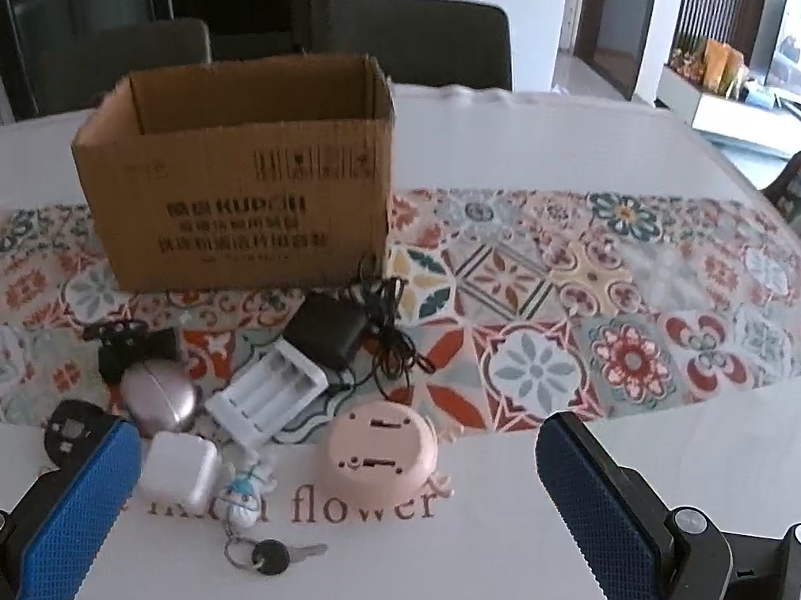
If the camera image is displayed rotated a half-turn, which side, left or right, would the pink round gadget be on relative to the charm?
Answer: left
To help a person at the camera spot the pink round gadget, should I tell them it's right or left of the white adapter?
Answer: right
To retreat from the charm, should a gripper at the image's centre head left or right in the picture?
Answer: right
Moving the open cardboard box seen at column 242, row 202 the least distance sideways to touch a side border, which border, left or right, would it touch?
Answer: left
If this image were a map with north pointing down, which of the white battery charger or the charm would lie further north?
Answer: the charm
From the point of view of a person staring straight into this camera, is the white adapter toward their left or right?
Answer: right
